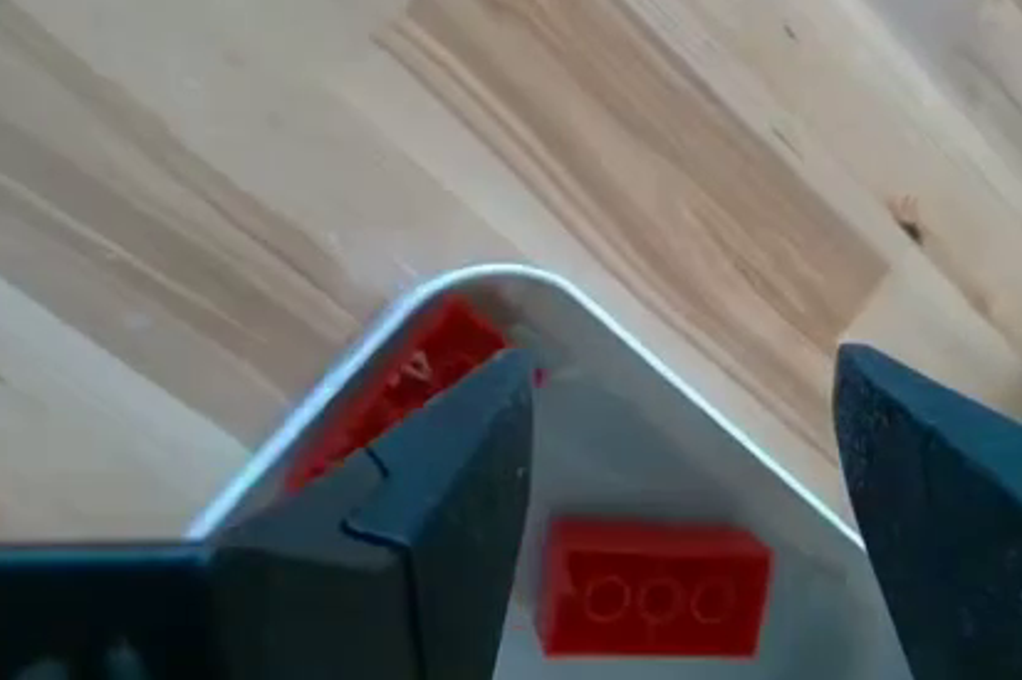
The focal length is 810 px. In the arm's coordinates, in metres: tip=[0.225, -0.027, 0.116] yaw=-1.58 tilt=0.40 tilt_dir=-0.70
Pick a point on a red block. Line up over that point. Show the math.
Red block: at (654, 587)
Where the gripper would land: (534, 280)
Offset right in the picture ≈ 0.033 m
Offset up in the picture ≈ -0.089 m
Picture right, in the arm's axes = (cos(yaw), sin(yaw)) = (cos(-1.58), sin(-1.58)) = (-0.009, -1.000)
Picture up, in the arm's axes = (-sin(yaw), cos(yaw)) = (1.000, -0.009)
Move = offset right × picture right + offset up × picture up = 0.033 × (-0.009, -1.000) + (-0.089) × (1.000, -0.009) = (-0.089, -0.032) m
Goal = tip + move = (0.225, -0.027) + (-0.089, -0.032) = (0.136, -0.059) m
Length of the move = √((-0.089)² + (-0.032)²) = 0.095 m
Lined up already (within 0.02 m)? 0.095 ≥ 0.02, so no
